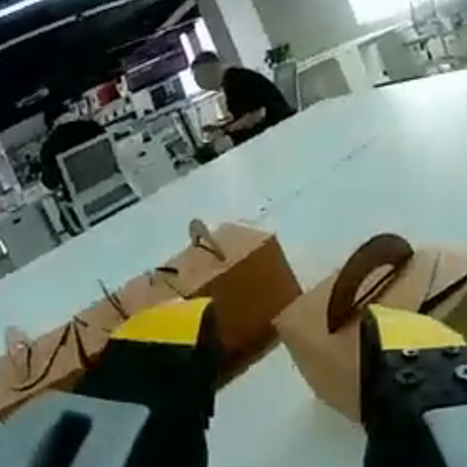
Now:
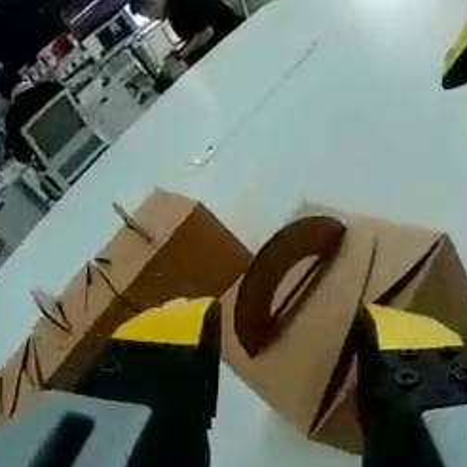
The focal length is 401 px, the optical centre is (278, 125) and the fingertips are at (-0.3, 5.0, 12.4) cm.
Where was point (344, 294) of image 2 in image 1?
[411, 298]
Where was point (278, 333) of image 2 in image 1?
[353, 318]
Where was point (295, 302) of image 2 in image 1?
[370, 299]
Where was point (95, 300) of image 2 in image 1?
[158, 298]
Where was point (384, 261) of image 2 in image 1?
[442, 274]
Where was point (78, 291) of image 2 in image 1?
[140, 289]
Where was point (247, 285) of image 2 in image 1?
[341, 274]
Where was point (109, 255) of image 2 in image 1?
[176, 265]
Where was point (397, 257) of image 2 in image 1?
[452, 272]
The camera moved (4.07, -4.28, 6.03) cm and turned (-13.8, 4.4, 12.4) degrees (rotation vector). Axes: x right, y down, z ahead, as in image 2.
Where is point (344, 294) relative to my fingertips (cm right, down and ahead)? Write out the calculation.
In image 1: (411, 298)
Lens distortion: large, but it has little effect on this depth
Corrected for the turn = (411, 298) rotated by (13.8, -4.4, -12.4) degrees = (392, 164)
Shift in y = 164 - 294 = -130 px
Pixels from centre = 164 - 125 = 39 px
Depth = (focal length × move down - pixels from centre × move ahead) / shift = (401 × (-4.28) - 39 × 6.03) / (-130) = (-1716.28 - 235.17) / (-130) = -1951.45 / (-130) = 15.0 cm
Right of the camera ≈ 2.7 cm
Down from the camera ≈ 6.9 cm
From the fingertips = (right, down, depth) - fingertips = (2.7, 6.9, 15.0) - (-0.3, 5.0, 12.4) = (3.0, 1.9, 2.6) cm
Would the fingertips close on that exact spot? no
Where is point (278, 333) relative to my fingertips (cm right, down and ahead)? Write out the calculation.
In image 1: (353, 318)
Lens distortion: large, but it has little effect on this depth
Corrected for the turn = (353, 318) rotated by (13.8, -4.4, -12.4) degrees = (343, 193)
Shift in y = 193 - 333 = -140 px
Pixels from centre = 193 - 125 = 68 px
Depth = (focal length × move down - pixels from centre × move ahead) / shift = (401 × (-4.28) - 68 × 6.03) / (-140) = (-1716.28 - 410.04) / (-140) = -2126.32 / (-140) = 15.2 cm
Right of the camera ≈ 0.0 cm
Down from the camera ≈ 8.7 cm
From the fingertips = (right, down, depth) - fingertips = (0.0, 8.7, 15.2) - (-0.3, 5.0, 12.4) = (0.3, 3.7, 2.8) cm
Would the fingertips close on that exact spot? no
